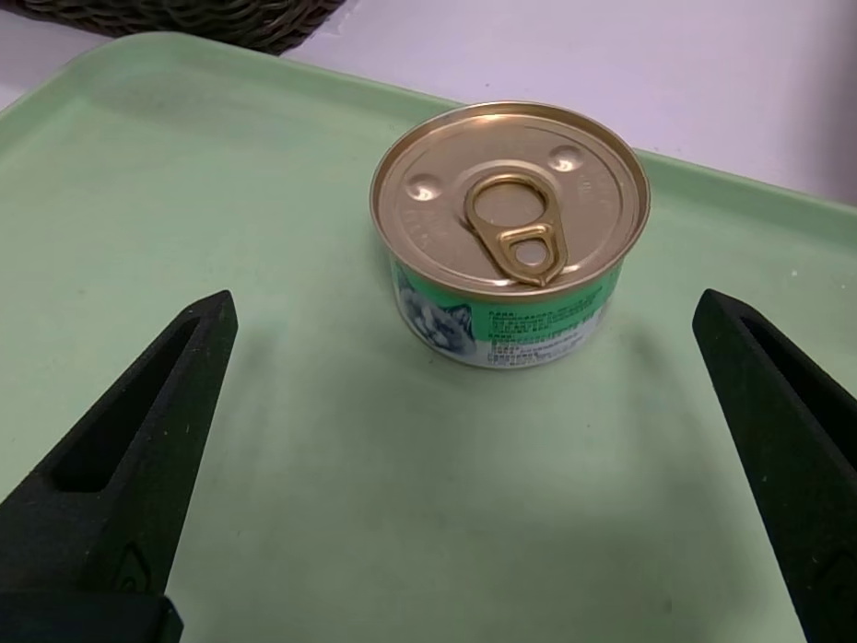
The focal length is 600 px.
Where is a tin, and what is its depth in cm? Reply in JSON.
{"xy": [510, 199], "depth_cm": 14.3}
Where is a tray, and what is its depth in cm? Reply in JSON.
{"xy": [445, 505], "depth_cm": 14.6}
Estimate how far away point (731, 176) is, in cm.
17.7
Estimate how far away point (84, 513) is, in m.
0.074
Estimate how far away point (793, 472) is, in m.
0.092
